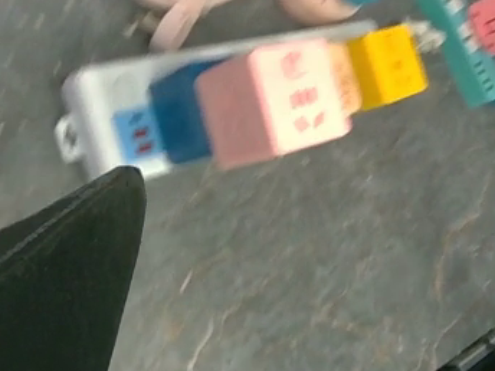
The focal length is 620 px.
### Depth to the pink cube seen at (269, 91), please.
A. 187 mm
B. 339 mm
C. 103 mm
B

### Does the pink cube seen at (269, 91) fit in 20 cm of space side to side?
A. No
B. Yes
B

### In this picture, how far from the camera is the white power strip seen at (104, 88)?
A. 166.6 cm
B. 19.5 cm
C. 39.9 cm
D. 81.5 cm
C

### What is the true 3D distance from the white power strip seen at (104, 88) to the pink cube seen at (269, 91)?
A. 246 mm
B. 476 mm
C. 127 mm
C

